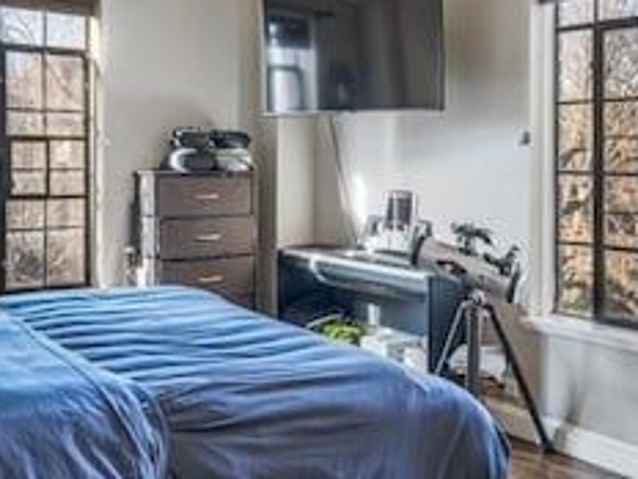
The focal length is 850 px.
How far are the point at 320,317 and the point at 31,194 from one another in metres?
1.66

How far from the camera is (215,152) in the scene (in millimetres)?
4804

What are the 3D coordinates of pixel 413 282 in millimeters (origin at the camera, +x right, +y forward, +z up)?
(440, 3915, -188)

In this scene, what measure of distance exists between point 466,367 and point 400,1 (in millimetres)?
1711

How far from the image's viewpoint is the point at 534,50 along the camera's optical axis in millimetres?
3656

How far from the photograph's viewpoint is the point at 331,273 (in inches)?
175

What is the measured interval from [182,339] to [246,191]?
2.44 meters

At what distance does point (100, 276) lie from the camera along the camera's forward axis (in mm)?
4866

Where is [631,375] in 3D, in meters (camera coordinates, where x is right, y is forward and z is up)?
(1.25, 3.37, -0.54)

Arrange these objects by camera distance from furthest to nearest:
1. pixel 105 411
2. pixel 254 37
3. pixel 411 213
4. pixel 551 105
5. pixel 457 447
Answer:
pixel 254 37 > pixel 411 213 > pixel 551 105 > pixel 457 447 > pixel 105 411

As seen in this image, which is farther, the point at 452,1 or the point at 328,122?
the point at 328,122

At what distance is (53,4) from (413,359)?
8.68 feet

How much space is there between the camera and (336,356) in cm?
233

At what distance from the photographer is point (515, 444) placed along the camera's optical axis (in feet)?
12.6

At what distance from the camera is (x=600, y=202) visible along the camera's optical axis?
11.7 ft

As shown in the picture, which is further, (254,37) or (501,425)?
(254,37)

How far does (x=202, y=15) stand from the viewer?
5.04 m

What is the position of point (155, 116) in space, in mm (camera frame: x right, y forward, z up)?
(-913, 4941, 705)

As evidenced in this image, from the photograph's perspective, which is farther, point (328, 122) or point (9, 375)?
point (328, 122)

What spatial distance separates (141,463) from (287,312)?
314 centimetres

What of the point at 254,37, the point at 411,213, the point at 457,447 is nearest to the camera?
the point at 457,447

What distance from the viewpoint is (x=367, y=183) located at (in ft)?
15.7

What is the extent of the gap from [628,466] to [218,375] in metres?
2.00
